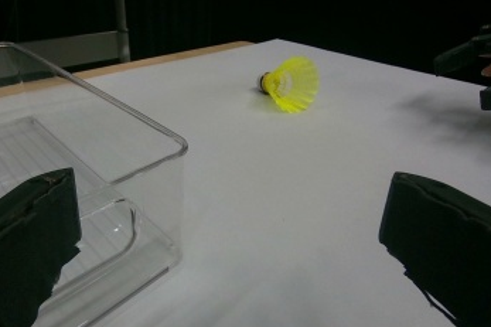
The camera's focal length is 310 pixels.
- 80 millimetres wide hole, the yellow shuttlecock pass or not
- Yes.
